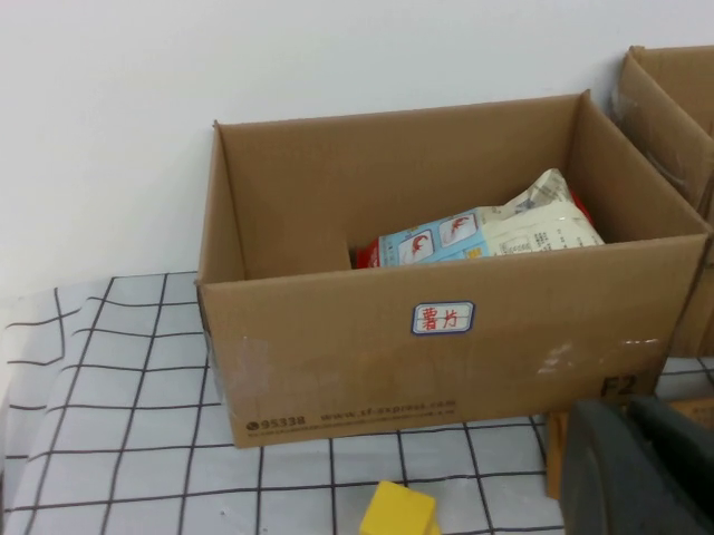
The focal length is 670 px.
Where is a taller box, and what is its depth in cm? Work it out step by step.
Position in the image: (324, 356)
Edge pixels: (199, 288), (704, 245)
Size in the image = sqrt((704 - 199)^2 + (288 - 245)^2) = 507 px
True size ≈ 30.1 cm
Distance from the camera = focal length * true size / size in the image = 670 * 30.1 / 507 = 39.8 cm
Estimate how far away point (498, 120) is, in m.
0.562
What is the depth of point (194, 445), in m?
0.479
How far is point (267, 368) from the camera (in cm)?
41.9
